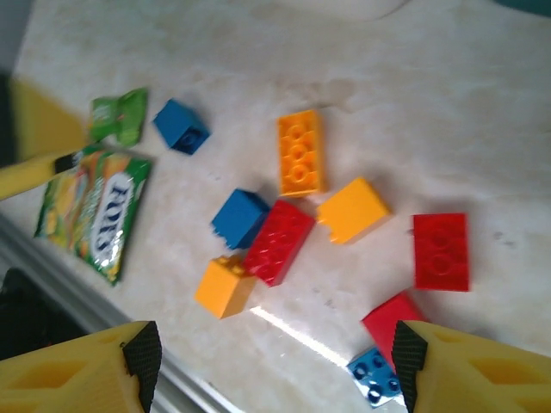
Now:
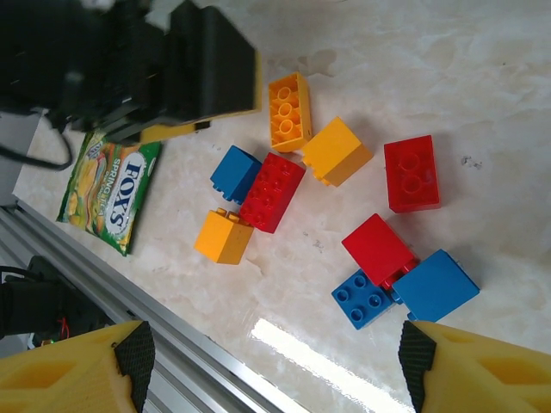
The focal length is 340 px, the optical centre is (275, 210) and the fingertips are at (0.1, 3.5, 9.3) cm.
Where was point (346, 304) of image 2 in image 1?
[363, 382]
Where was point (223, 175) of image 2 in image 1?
[226, 221]
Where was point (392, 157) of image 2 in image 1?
[420, 230]
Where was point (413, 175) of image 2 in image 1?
[443, 255]
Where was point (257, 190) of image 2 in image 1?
[264, 241]
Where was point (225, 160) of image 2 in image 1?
[228, 204]
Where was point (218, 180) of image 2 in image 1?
[220, 225]
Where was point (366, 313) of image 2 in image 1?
[383, 394]
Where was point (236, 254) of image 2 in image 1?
[239, 304]
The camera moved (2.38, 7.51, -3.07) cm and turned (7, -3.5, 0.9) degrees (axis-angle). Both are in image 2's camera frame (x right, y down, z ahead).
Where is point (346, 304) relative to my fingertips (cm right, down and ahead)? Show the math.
In image 1: (363, 382)
Lens distortion: small
Without the rotation = (363, 382) rotated by (-7, 3.5, -0.9) degrees = (396, 440)
Shift in y = 440 - 304 = 136 px
Pixels from centre = 440 - 210 = 230 px
Depth = (focal length * move down - pixels from centre * move ahead) / shift = (340 * 7.51 - 230 * (-3.07)) / 136 = (2553.4 - (-706.1)) / 136 = 3259.5 / 136 = 24.0 cm
Right of the camera = (x - centre x) * depth / focal length = (346 - 275) * 24.0 / 340 = 5.0 cm
Down from the camera = (y - centre y) * depth / focal length = (304 - 210) * 24.0 / 340 = 6.6 cm
Offset = (right, down, depth) - fingertips = (5.0, 6.6, 24.0) - (0.1, 3.5, 9.3) = (4.9, 3.1, 14.7) cm
Between the fingers? no
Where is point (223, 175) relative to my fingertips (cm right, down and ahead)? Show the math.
In image 1: (226, 221)
Lens distortion: small
Without the rotation = (226, 221) rotated by (-7, 3.5, -0.9) degrees = (247, 263)
Shift in y = 263 - 175 = 88 px
Pixels from centre = 263 - 210 = 53 px
Depth = (focal length * move down - pixels from centre * move ahead) / shift = (340 * 7.51 - 53 * (-3.07)) / 88 = (2553.4 - (-162.71)) / 88 = 2716.11 / 88 = 30.9 cm
Right of the camera = (x - centre x) * depth / focal length = (223 - 275) * 30.9 / 340 = -4.7 cm
Down from the camera = (y - centre y) * depth / focal length = (175 - 210) * 30.9 / 340 = -3.2 cm
Offset = (right, down, depth) - fingertips = (-4.7, -3.2, 30.9) - (0.1, 3.5, 9.3) = (-4.8, -6.7, 21.6) cm
Between the fingers? no
